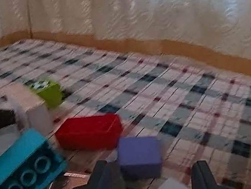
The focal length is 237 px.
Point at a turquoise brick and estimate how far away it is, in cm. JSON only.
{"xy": [25, 173], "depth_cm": 16.0}
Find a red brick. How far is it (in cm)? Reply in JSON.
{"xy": [89, 132], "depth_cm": 21.9}
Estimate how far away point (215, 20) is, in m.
0.378
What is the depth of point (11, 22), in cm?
56.2
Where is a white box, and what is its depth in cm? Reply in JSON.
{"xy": [33, 108], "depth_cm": 22.8}
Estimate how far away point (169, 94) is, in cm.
33.9
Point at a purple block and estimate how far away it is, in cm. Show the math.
Position in the image: (140, 157)
Opposite edges: (117, 159), (163, 157)
Size in pixels = sqrt((163 - 117)**2 + (159 - 157)**2) = 46 px
Physical size ~ 4.0 cm
Depth = focal length * physical size / size in pixels = 237 * 4.0 / 46 = 20.6 cm
